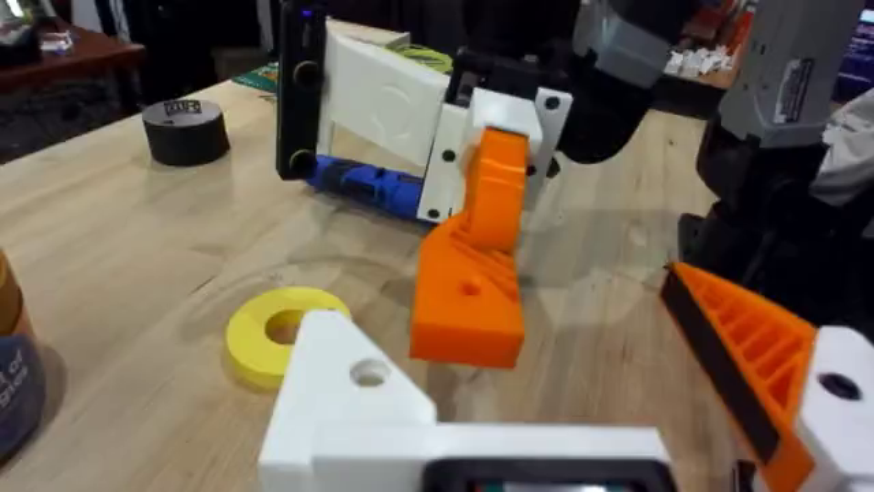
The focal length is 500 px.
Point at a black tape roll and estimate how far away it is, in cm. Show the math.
Location: (183, 122)
Edges: (148, 141), (223, 123)
Size in pixels = sqrt((223 - 148)^2 + (141 - 123)^2) = 77 px
True size ≈ 8.2 cm
Distance from the camera = focal length * true size / size in pixels = 500 * 8.2 / 77 = 53.2 cm
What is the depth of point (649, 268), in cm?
49.0
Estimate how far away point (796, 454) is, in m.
0.13
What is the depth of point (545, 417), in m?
0.34
